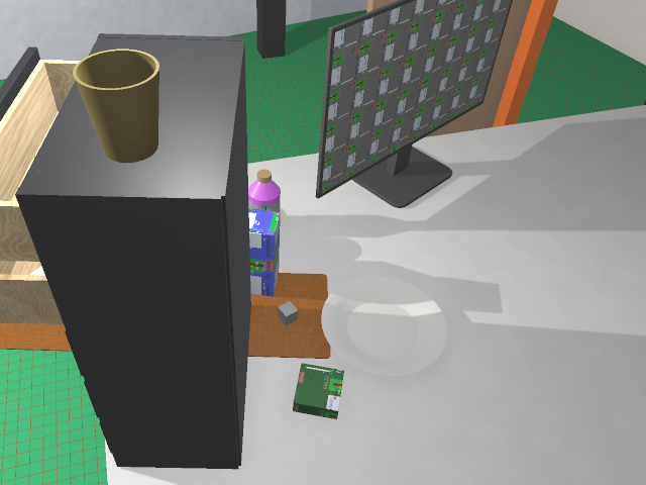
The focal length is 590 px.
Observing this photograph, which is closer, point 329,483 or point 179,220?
point 179,220

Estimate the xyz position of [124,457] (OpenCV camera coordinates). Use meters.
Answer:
(-0.303, 0.328, 0.891)

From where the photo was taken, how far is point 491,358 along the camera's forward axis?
1.12 meters

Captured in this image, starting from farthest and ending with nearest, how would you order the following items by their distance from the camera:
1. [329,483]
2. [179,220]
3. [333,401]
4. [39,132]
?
[333,401] → [329,483] → [39,132] → [179,220]

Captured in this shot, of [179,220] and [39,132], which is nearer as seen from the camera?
[179,220]

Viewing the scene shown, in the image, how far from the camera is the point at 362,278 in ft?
3.97

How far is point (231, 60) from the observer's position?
0.74 m

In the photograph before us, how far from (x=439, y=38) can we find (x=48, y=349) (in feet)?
3.28

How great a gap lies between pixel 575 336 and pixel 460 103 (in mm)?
642

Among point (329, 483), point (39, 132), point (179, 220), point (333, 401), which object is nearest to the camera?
point (179, 220)

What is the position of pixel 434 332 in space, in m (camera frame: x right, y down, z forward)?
(0.209, 0.170, 1.135)

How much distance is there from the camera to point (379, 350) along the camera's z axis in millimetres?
1110

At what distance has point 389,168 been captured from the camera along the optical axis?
148.5cm

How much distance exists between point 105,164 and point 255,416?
571mm

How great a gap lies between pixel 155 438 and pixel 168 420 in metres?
0.06

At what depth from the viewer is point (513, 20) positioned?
1992 mm

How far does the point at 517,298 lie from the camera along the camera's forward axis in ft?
4.05

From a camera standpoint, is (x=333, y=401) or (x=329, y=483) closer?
(x=329, y=483)

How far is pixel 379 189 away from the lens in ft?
4.74

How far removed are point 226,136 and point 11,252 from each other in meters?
0.26

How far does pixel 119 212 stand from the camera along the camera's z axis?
1.813 ft

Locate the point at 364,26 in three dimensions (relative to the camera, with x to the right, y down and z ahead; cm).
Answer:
(7.5, -38.7, 107.6)

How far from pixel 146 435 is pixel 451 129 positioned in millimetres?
1714
